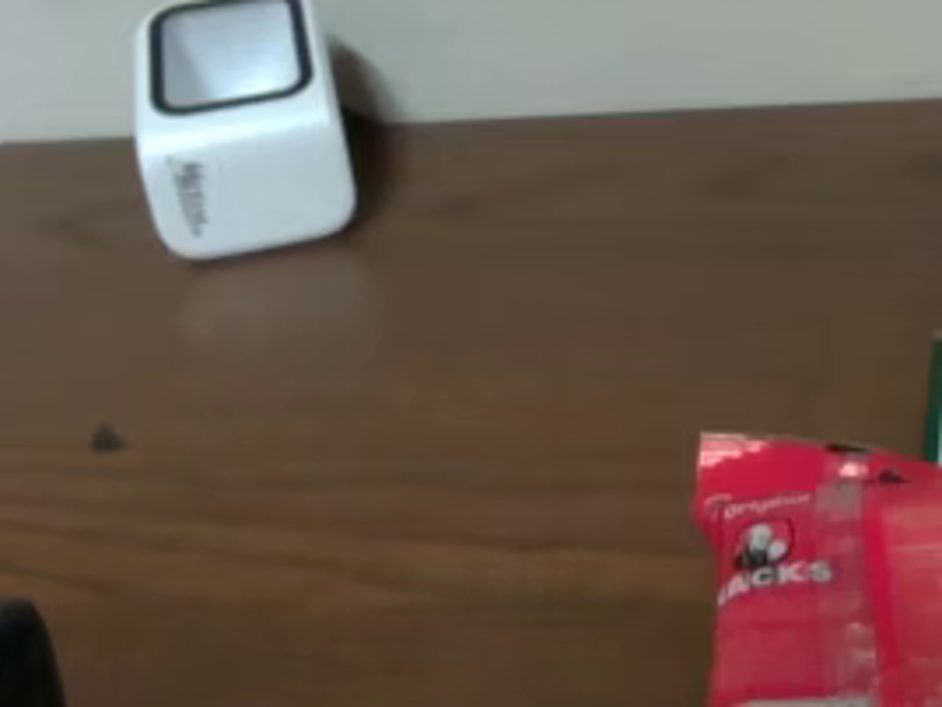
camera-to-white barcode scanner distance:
19.0 inches
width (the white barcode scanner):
3.3 inches
